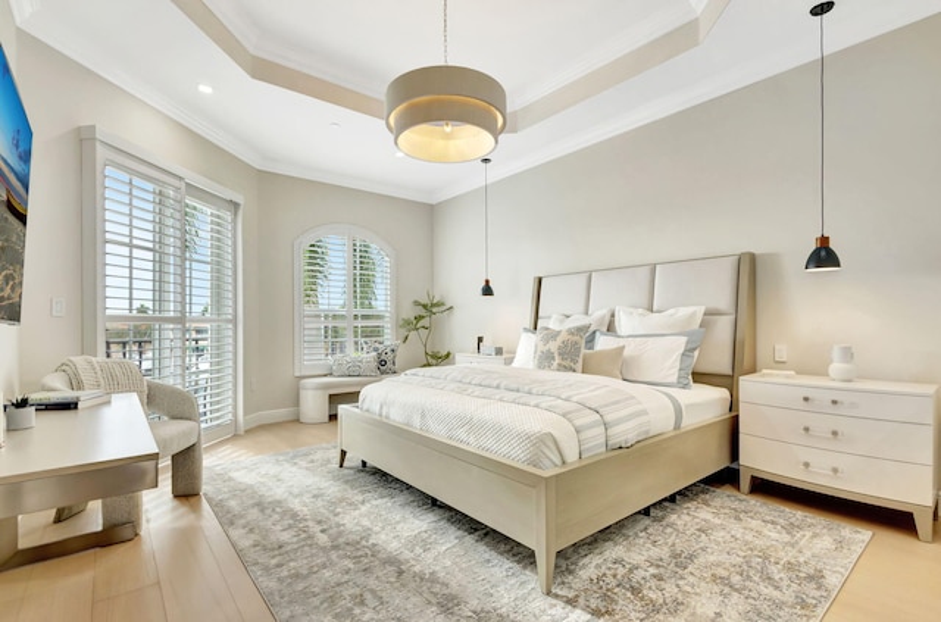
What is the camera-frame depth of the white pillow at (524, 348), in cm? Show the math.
Opposite edges: (527, 328), (522, 368)
Real size across the view ≈ 34.5 cm
Size in the image = √((527 - 522)² + (368 - 328)²) = 40 px
Focal length ≈ 450 px
Distance = focal length × real size / size in the image = 450 × 34.5 / 40 = 388.1 cm
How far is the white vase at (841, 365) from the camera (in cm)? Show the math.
Opposite edges: (841, 344), (841, 381)
Real size across the view ≈ 21.1 cm
Size in the image = 381 - 344 = 37 px
Distance = focal length × real size / size in the image = 450 × 21.1 / 37 = 256.6 cm
